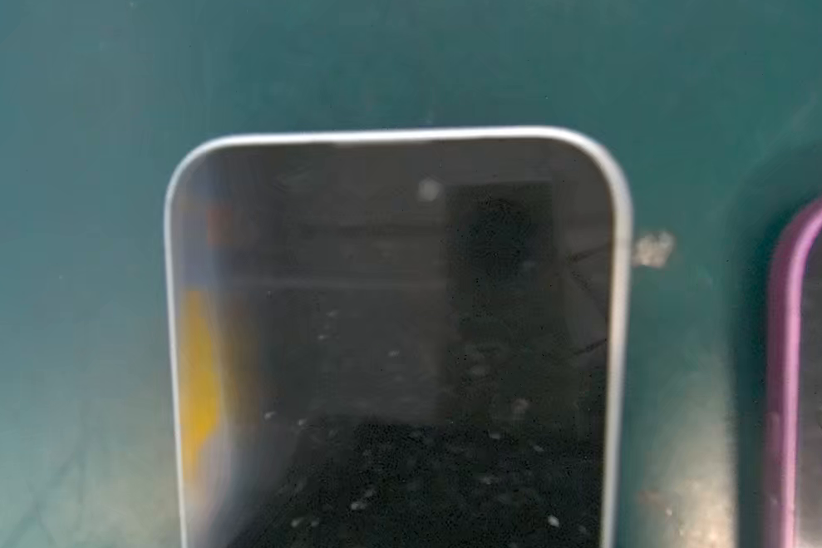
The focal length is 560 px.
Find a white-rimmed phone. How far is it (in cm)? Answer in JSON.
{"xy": [398, 364], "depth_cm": 8.8}
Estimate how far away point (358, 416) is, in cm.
9.0
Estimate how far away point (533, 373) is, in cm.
8.4
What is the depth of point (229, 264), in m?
0.09
